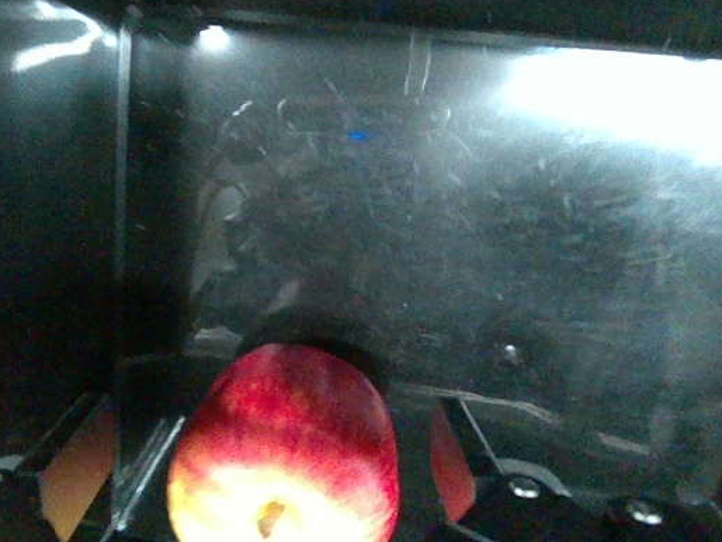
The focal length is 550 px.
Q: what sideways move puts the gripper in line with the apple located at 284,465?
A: Close to 0.4 cm right.
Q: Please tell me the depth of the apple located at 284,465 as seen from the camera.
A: About 15.2 cm.
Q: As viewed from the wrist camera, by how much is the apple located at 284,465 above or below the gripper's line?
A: It's 0.5 cm down.
